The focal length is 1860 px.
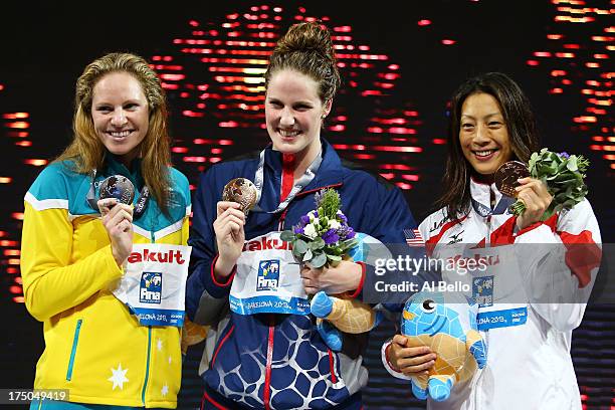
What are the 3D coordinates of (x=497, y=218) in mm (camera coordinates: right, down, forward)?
(596, 42, 5812)

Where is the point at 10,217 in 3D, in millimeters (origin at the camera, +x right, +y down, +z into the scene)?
(-1259, 53, 7879)

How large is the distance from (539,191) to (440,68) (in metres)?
2.66

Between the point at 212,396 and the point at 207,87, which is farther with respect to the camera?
the point at 207,87

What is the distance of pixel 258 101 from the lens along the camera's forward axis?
7.93 m

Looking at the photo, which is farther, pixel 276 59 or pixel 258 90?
pixel 258 90

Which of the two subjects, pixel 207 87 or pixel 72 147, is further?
pixel 207 87

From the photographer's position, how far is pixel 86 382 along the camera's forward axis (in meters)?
5.27

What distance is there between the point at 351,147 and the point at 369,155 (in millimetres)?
84

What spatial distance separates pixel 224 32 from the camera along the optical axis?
26.1ft

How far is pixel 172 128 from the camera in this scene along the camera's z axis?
25.7 ft

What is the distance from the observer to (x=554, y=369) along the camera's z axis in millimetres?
5414

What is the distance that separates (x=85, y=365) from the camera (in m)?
5.29

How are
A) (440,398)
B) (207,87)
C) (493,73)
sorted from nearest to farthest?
(440,398) < (493,73) < (207,87)

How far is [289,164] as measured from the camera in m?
5.48

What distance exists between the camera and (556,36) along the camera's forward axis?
798 centimetres

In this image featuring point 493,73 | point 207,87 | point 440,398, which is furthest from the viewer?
point 207,87

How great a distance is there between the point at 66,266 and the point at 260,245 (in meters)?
0.56

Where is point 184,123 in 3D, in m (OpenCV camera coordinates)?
(-0.52, -0.35, 7.88)

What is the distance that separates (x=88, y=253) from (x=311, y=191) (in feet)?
2.29

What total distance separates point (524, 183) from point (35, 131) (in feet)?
10.1

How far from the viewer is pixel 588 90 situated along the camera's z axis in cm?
795

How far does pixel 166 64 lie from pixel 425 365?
9.97 feet
